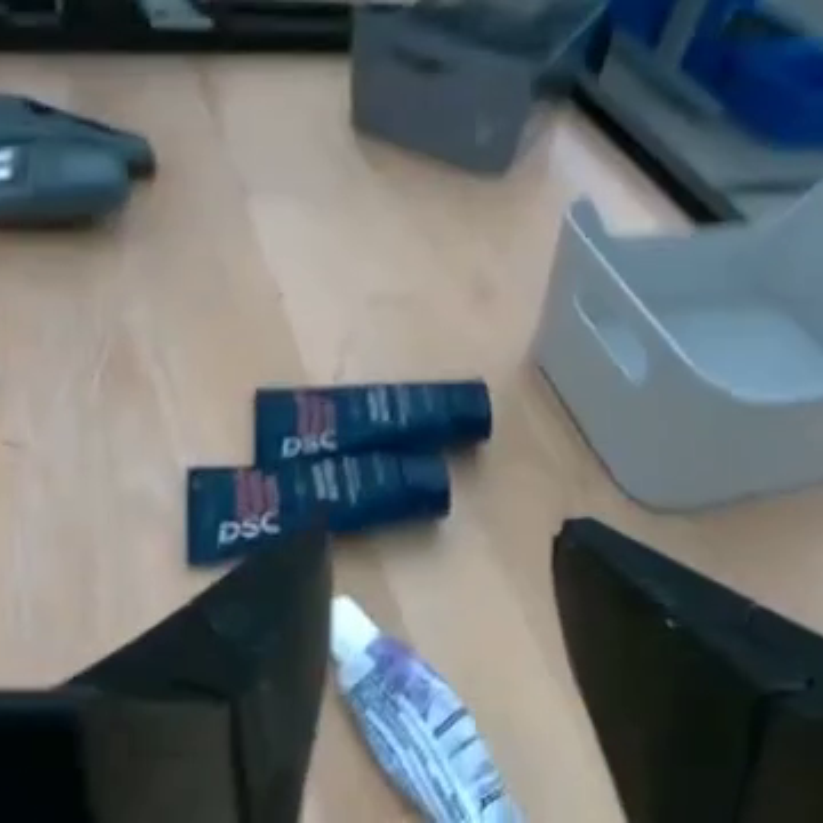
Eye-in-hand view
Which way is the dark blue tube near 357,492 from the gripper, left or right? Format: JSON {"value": "left"}
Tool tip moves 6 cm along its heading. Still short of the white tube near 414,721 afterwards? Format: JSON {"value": true}
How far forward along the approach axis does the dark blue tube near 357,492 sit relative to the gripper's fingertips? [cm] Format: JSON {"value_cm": 15.8}
